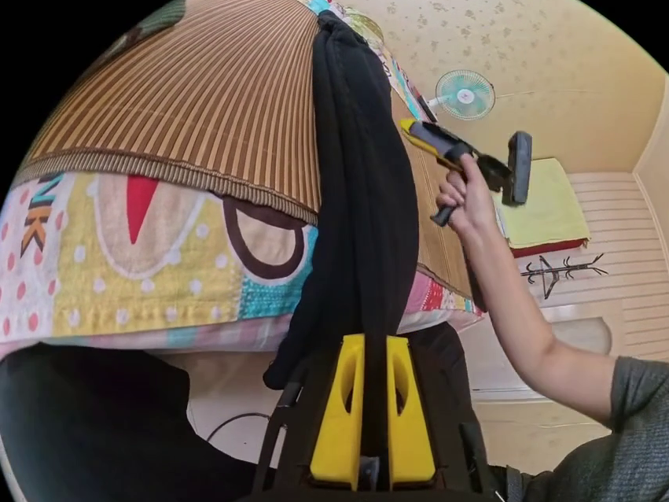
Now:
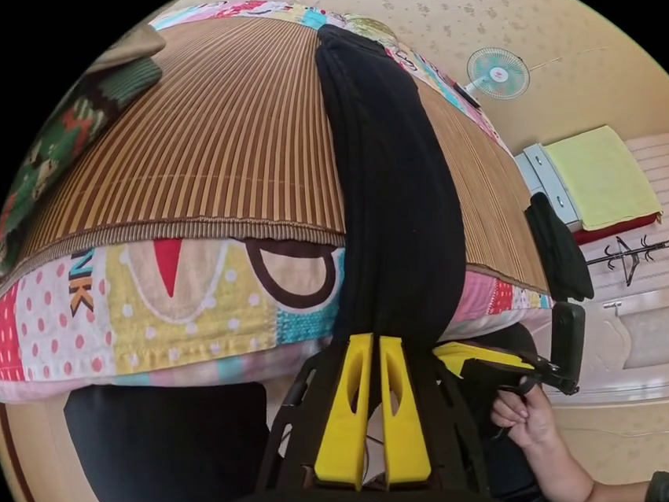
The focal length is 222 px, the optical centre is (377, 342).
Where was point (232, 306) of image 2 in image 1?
[197, 265]
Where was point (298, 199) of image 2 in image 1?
[278, 169]
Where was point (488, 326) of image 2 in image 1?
[421, 322]
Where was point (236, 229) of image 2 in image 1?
[216, 183]
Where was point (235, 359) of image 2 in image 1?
[190, 330]
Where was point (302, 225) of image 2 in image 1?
[279, 195]
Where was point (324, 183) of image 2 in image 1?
[301, 161]
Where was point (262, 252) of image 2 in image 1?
[238, 212]
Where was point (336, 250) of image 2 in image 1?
[306, 226]
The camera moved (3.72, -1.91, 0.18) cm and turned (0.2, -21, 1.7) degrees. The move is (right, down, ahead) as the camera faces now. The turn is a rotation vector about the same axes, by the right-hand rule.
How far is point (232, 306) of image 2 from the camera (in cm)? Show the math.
In image 1: (197, 265)
Lens distortion: too large to triangulate
Estimated depth ≈ 14.2 cm
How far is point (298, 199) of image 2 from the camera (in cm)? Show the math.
In image 1: (278, 169)
Lens distortion: too large to triangulate
Estimated depth ≈ 16.2 cm
